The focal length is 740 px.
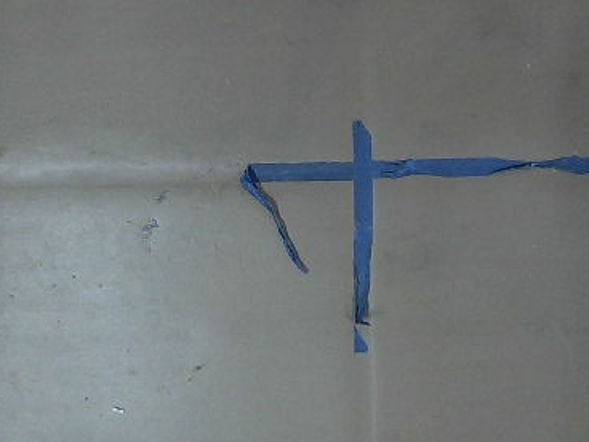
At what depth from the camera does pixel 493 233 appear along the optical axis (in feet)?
1.319

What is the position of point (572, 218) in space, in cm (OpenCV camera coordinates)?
(15.1, -0.1, 39.8)

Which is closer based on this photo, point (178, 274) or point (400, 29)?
point (400, 29)

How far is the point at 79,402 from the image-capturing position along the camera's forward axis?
1.415 feet

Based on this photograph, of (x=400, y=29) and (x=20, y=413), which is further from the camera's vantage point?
(x=20, y=413)

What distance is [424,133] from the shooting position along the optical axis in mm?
398

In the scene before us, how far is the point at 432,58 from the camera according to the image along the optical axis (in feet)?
1.287

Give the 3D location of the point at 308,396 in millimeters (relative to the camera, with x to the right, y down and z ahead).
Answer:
(8, 100, 421)

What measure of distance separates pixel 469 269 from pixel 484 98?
0.307 ft

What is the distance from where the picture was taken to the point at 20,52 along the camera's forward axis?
0.407 m

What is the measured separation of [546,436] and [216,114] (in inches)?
10.19

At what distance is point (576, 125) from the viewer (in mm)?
392

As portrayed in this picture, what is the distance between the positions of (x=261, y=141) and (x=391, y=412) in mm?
169

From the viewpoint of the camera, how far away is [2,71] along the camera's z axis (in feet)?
1.342

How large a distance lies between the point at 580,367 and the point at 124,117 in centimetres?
28.8

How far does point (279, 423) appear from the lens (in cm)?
42.5

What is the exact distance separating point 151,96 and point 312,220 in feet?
0.362

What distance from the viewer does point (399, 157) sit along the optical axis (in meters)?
0.400

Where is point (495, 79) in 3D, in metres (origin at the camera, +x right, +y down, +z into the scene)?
(0.107, -0.076, 0.391)

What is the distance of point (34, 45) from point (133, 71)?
5.5cm
